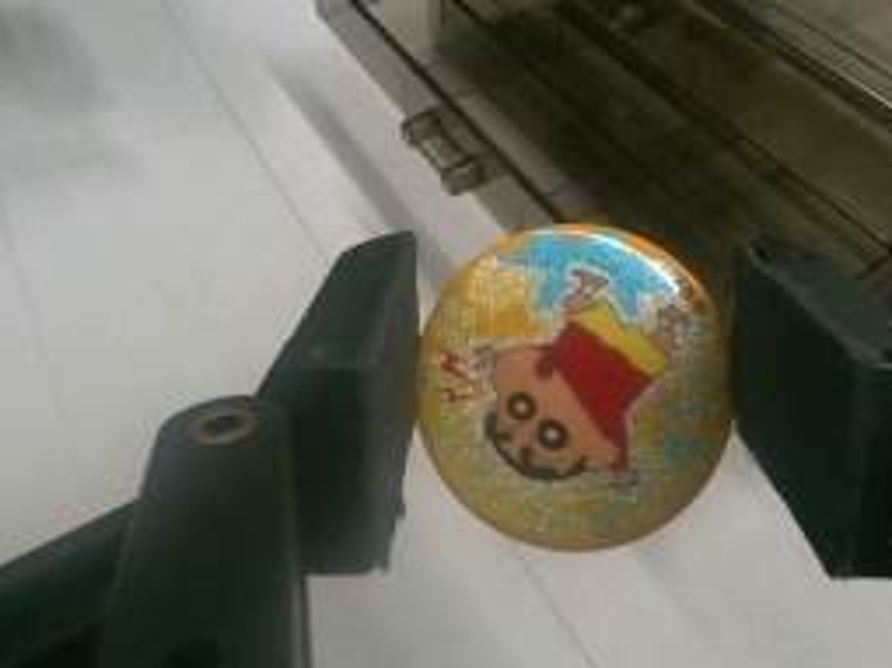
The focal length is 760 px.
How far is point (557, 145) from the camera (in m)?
0.278
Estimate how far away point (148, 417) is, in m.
0.224
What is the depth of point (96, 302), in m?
0.251
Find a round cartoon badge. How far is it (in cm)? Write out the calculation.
Location: (575, 414)
Edge pixels: (573, 225), (573, 547)
Apparent size = 547 − 225 = 322 px
Actual size ≈ 3.6 cm
Depth = focal length × actual size ÷ apparent size = 760 × 3.6 ÷ 322 = 8.5 cm
